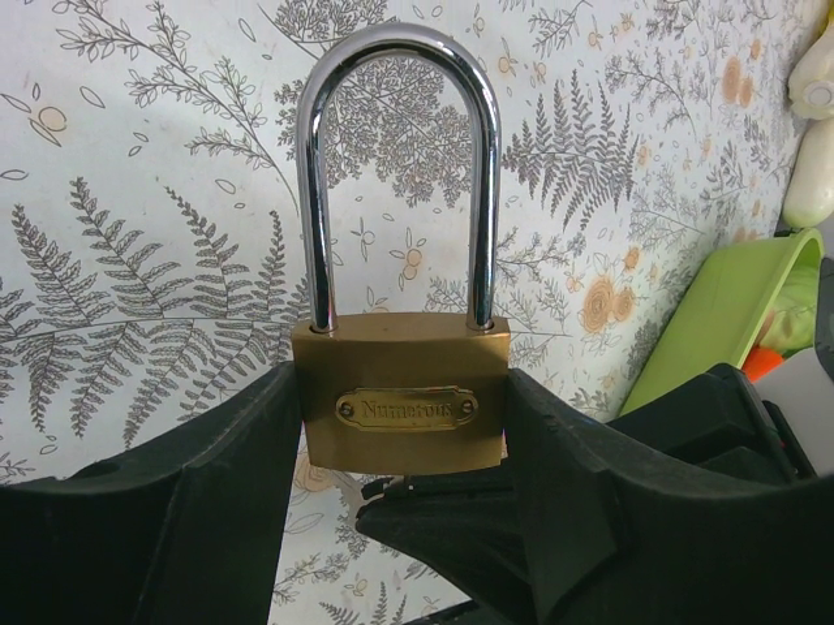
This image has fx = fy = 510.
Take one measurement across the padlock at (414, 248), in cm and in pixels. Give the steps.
Actual size ≈ 4.5 cm
Edge pixels: (305, 248), (495, 248)
Size in the image = 495 − 305 = 190 px
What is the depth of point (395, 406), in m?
0.135
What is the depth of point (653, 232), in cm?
43.1
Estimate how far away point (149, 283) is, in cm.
19.1
